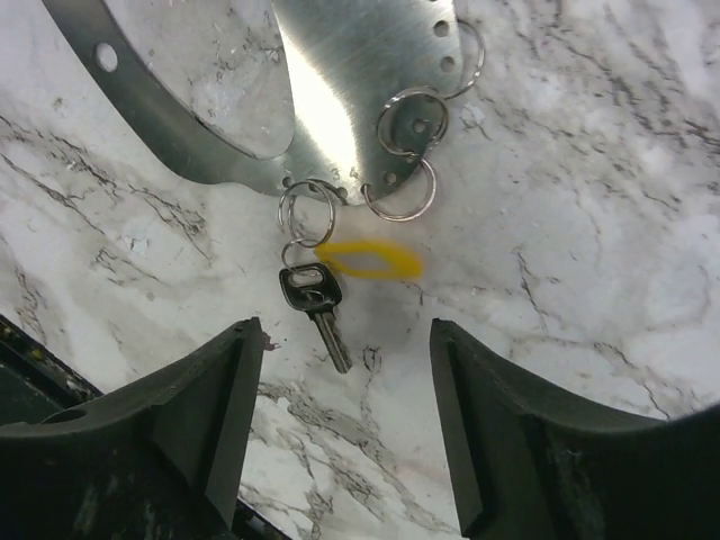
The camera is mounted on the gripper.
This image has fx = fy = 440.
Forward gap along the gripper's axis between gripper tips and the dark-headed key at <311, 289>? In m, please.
~0.026 metres

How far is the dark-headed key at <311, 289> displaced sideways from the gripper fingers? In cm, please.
1.5 centimetres to the left

